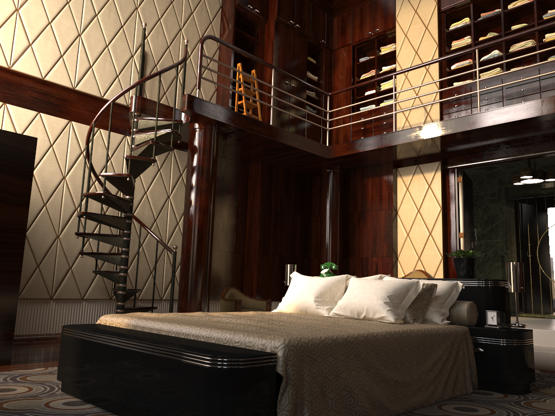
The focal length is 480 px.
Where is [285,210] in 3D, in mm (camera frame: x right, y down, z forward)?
(109, 34, 6640)

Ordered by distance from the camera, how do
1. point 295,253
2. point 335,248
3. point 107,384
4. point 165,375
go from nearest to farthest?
point 165,375 → point 107,384 → point 335,248 → point 295,253

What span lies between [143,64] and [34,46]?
42.2 inches

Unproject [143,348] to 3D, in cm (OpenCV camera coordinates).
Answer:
(-53, 56, 191)

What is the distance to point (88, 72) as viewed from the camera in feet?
16.4

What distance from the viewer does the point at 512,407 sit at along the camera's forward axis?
242 cm

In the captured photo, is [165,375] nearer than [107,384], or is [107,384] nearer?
[165,375]

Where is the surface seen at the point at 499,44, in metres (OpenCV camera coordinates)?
(2.74, -2.01, 5.92)

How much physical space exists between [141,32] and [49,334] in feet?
11.2

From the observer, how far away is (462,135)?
506cm

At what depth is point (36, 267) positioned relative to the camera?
4472 millimetres

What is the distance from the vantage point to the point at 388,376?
2161 mm

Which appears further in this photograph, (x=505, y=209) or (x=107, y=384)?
(x=505, y=209)

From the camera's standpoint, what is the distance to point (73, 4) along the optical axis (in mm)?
4968

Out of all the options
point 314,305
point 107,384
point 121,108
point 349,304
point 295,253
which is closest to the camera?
point 107,384

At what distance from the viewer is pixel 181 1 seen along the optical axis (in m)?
5.98

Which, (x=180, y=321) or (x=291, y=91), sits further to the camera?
(x=291, y=91)

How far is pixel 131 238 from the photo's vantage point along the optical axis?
5.20 m

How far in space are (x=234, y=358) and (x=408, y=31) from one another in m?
5.92

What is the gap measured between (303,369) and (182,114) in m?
3.76

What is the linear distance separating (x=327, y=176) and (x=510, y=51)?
263 centimetres

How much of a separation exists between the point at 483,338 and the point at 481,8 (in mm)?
4849

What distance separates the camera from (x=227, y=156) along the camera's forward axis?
6.21m
